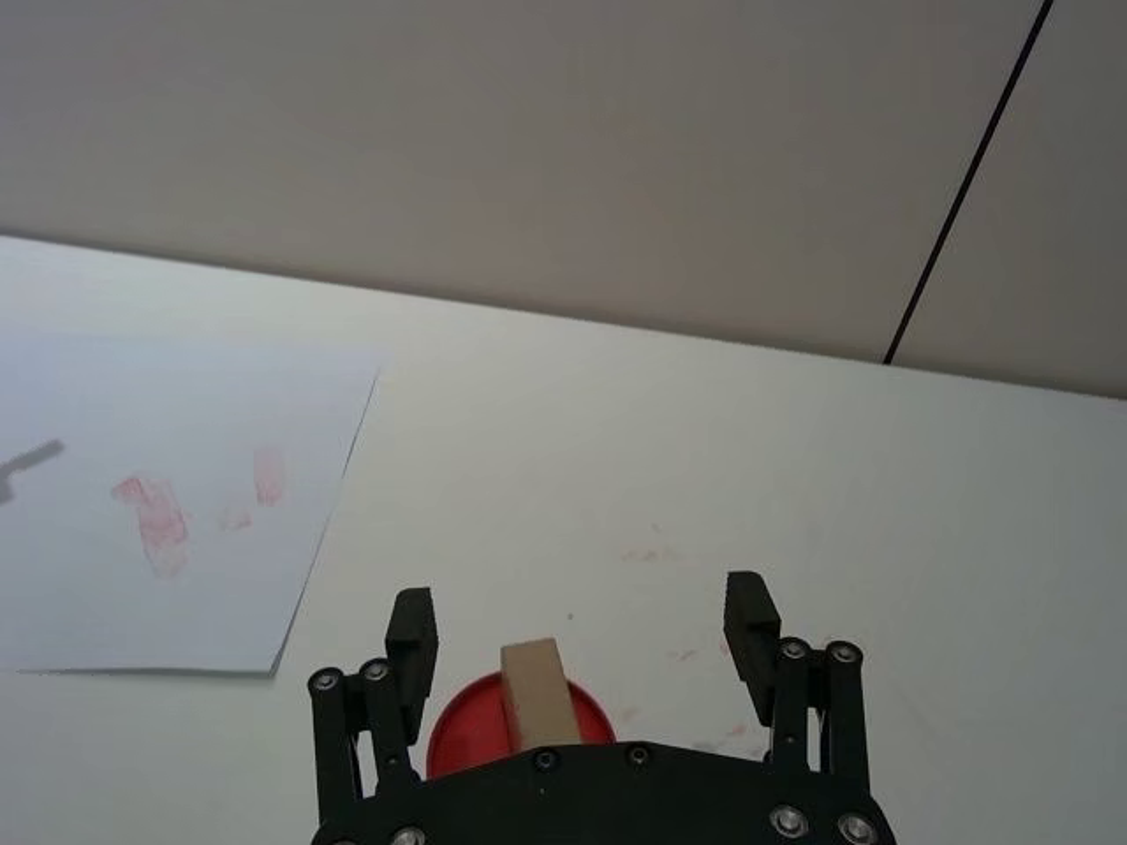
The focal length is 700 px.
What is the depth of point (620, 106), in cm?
36.5
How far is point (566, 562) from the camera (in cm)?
30.2
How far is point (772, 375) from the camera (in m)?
0.411
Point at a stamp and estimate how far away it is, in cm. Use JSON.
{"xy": [537, 692], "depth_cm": 21.6}
